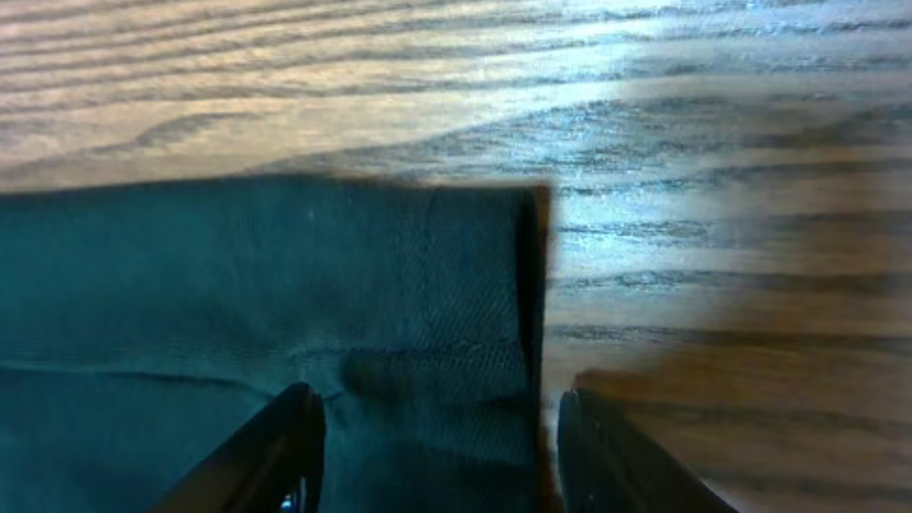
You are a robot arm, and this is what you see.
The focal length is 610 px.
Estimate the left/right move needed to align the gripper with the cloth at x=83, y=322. 8.3 centimetres left.
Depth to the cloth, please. Around 14.1 centimetres.
